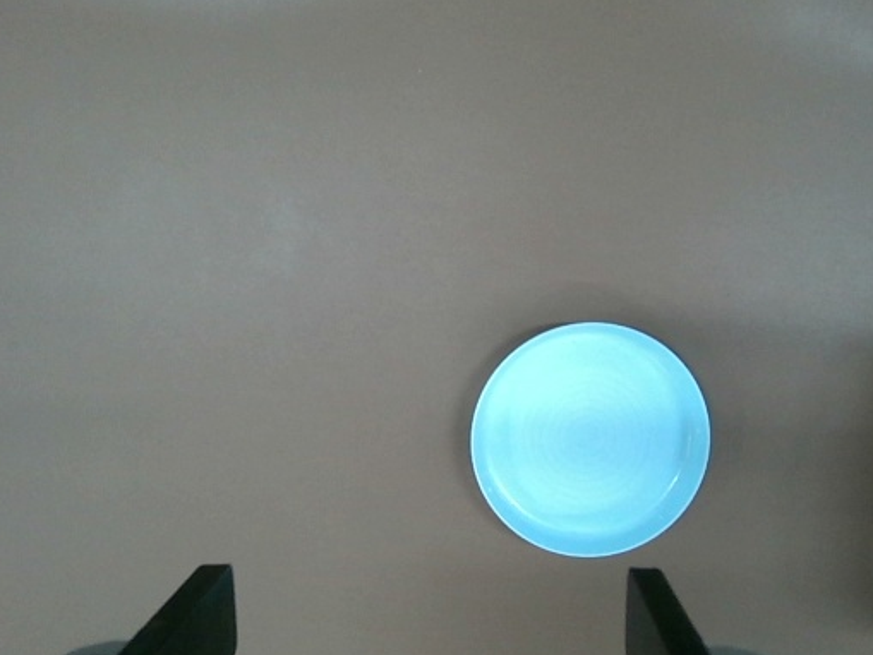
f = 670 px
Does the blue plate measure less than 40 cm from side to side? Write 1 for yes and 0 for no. 1
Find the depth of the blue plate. 52.8 cm
